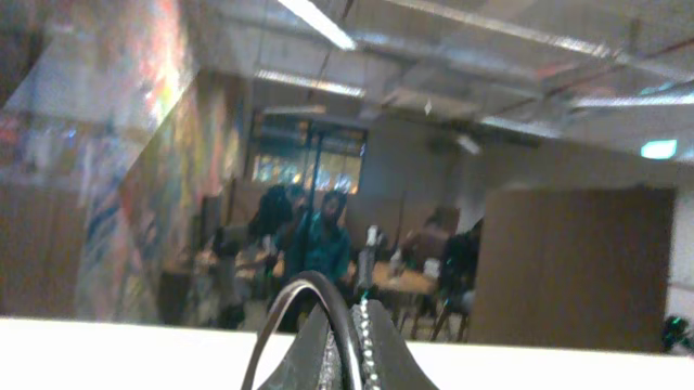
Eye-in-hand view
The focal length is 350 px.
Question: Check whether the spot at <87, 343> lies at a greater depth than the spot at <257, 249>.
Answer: No.

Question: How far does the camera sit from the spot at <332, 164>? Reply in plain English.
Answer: The spot at <332, 164> appears at a camera distance of 869mm.

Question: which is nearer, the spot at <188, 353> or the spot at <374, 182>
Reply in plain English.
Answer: Depth-wise, of the spot at <188, 353> and the spot at <374, 182>, the nearer is the spot at <188, 353>.

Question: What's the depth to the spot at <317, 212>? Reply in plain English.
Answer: Measured from the camera, the spot at <317, 212> is 871mm away.

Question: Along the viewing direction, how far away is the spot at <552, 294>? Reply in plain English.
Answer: From where the picture was taken, the spot at <552, 294> is about 880mm away.

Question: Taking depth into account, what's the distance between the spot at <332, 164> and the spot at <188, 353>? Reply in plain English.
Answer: Taking depth into account, the spot at <332, 164> and the spot at <188, 353> are 500mm apart.

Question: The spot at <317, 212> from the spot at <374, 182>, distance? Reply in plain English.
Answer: The spot at <374, 182> lies at a distance from the spot at <317, 212> of about 160mm.

